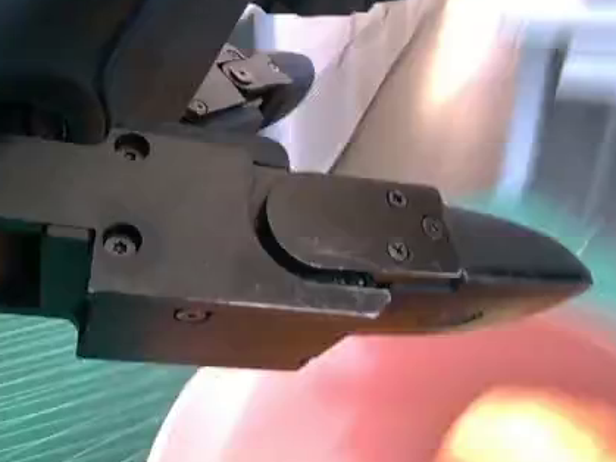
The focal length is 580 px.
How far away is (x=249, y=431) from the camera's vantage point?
0.235 m

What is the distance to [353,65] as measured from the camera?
190.0cm

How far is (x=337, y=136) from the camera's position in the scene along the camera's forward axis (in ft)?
6.194

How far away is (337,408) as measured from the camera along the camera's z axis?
263mm

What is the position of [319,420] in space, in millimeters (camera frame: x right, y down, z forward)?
(5, 82, 258)

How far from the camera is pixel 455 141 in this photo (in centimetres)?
205.1

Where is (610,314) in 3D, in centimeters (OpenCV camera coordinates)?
(20.3, 5.5, 40.7)

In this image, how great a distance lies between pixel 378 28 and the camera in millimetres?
2078

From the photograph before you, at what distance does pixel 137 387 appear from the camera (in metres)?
0.344

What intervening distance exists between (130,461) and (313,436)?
4.36 inches

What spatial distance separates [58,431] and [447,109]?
215.3 cm

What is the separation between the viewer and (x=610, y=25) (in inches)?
33.77

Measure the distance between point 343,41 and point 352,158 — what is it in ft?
1.319

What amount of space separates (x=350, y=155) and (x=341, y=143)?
65 mm

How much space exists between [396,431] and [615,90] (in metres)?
0.825

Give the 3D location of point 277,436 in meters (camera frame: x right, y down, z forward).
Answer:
(-0.013, 0.085, 0.246)

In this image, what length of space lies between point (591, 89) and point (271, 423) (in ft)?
2.846

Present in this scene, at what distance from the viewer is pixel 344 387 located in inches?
10.36
